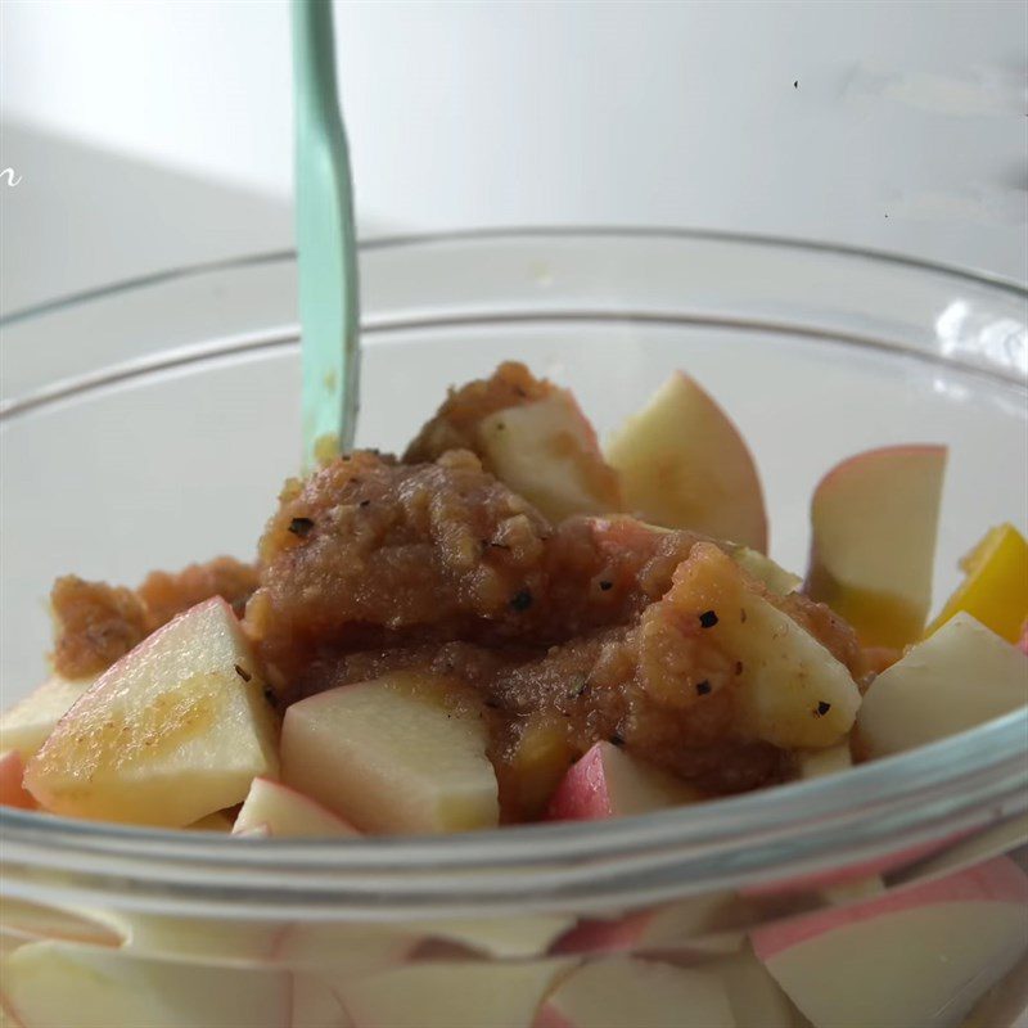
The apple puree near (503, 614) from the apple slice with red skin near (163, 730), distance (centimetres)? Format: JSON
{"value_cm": 5.9}
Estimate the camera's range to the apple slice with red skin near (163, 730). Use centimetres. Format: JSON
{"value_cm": 36.5}
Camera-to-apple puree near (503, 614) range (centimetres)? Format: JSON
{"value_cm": 38.4}
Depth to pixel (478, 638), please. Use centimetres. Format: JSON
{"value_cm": 39.1}
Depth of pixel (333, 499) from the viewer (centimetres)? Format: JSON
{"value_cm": 39.9}
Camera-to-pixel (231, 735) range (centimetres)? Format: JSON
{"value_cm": 36.2}
